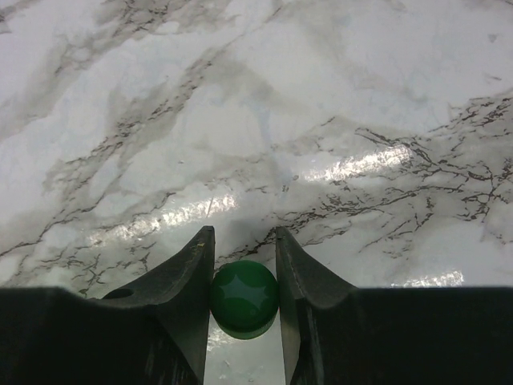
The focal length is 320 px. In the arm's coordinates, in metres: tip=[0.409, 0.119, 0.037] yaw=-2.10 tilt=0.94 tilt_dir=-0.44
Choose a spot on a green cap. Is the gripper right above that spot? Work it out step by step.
Green cap: at (244, 297)
Where the gripper would land: (252, 233)
Offset right in the image ≈ 0.003 m
Offset up in the image ≈ -0.021 m
Image right, in the arm's axes = (cos(yaw), sin(yaw)) = (cos(-2.10), sin(-2.10)) = (-0.505, -0.863)
Image up, in the arm's axes = (-sin(yaw), cos(yaw)) = (0.863, -0.505)
Move = offset right × image right + offset up × image up = 0.003 × (-0.505, -0.863) + (-0.021) × (0.863, -0.505) = (-0.020, 0.008) m
Target = tip + move = (0.409, 0.119) + (-0.020, 0.008) = (0.389, 0.127) m
Length of the move = √((-0.020)² + 0.008²) = 0.022 m
Lined up (within 0.02 m)? 0.022 ≥ 0.02, so no
